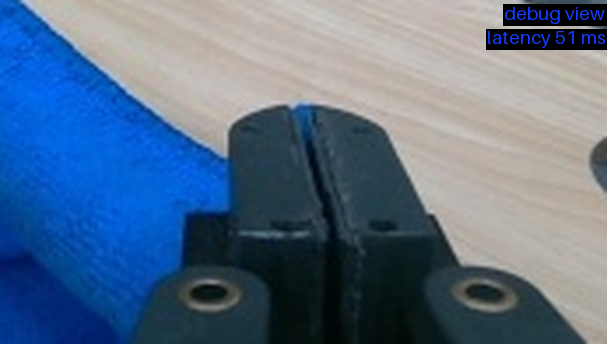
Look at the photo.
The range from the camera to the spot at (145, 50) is 14.6 inches.
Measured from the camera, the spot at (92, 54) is 14.4 inches away.
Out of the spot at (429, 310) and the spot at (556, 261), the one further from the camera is the spot at (556, 261).
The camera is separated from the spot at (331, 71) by 14.4 inches.
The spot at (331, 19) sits 15.5 inches from the camera.
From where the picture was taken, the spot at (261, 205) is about 3.4 inches away.
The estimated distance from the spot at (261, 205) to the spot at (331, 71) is 11.2 inches.
